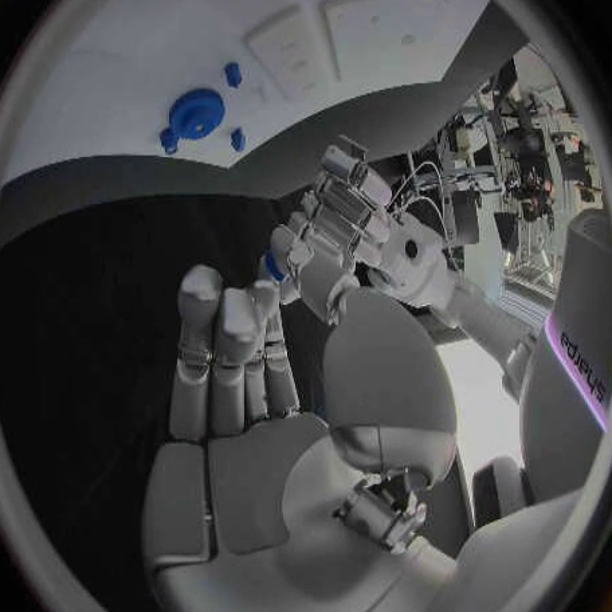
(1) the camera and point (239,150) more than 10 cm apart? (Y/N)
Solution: Y
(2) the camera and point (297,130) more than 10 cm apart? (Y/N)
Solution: Y
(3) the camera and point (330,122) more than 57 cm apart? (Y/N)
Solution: N
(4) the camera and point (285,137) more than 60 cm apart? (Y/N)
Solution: N
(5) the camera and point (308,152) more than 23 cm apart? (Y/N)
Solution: Y
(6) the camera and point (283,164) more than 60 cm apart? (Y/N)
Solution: N
